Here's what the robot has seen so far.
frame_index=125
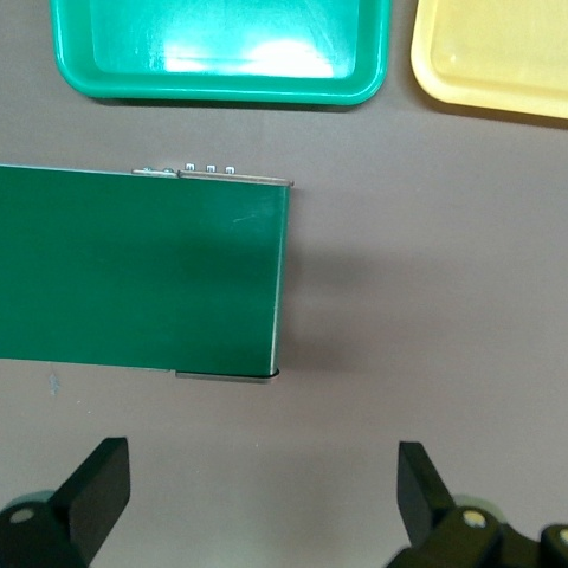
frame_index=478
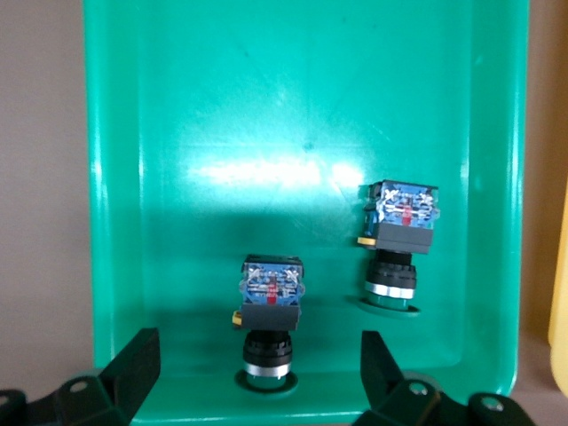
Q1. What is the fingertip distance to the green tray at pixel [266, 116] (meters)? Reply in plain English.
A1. Distance is 0.134 meters.

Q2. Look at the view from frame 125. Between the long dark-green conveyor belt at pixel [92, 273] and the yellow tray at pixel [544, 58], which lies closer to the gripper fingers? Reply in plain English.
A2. It would be the long dark-green conveyor belt.

